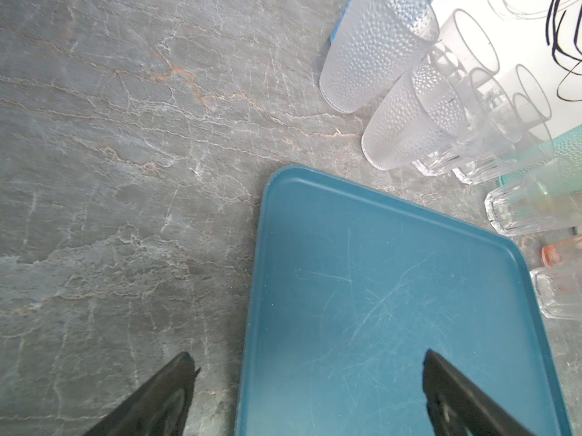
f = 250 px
Q1. Sideways adjustment for the tray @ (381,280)? Use centimeters.
A1. 6.6 cm right

Q2. Is the gripper going to be short of the tray even after moving 6 cm in the direction it points? Reply YES or NO.
A2. YES

